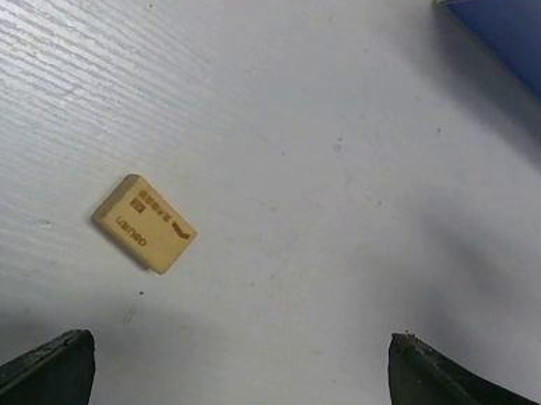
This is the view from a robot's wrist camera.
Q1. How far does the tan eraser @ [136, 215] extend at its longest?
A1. 3.3 centimetres.

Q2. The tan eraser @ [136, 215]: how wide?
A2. 2.3 centimetres.

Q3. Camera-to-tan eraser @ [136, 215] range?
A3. 19.7 centimetres.

